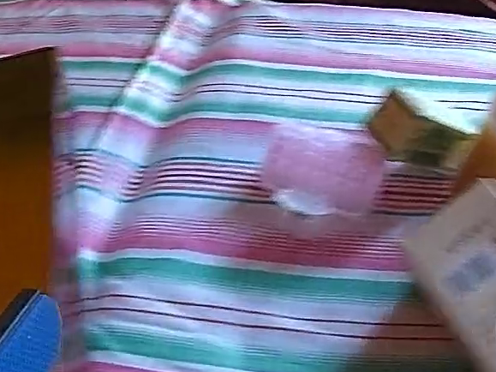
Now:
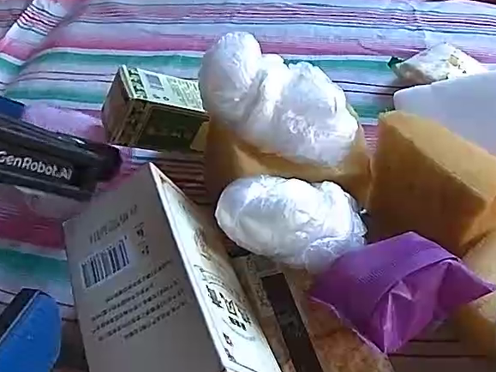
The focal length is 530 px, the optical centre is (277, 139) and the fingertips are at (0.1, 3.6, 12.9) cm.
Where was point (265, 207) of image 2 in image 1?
out of view
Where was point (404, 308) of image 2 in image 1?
out of view
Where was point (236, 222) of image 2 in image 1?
out of view
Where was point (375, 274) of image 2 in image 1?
out of view
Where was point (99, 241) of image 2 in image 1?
[456, 253]
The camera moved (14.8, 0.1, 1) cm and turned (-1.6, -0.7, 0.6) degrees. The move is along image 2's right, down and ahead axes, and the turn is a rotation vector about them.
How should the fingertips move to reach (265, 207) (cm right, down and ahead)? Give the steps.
In image 1: out of view, so can't triangulate
Depth ≈ 20.4 cm
Right of the camera = (x - centre x) * depth / focal length = (265 - 277) * 20.4 / 530 = -0.5 cm
Down from the camera = (y - centre y) * depth / focal length = (207 - 139) * 20.4 / 530 = 2.6 cm
From the fingertips = (right, down, depth) - fingertips = (-0.5, 2.6, 20.4) - (0.1, 3.6, 12.9) = (-0.6, -1.0, 7.5) cm
Between the fingers? no
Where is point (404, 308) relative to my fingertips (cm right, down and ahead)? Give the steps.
In image 1: out of view, so can't triangulate
Depth ≈ 17.8 cm
Right of the camera ≈ 4.5 cm
Down from the camera ≈ 6.0 cm
From the fingertips = (right, down, depth) - fingertips = (4.5, 6.0, 17.8) - (0.1, 3.6, 12.9) = (4.4, 2.4, 4.9) cm
Between the fingers? no
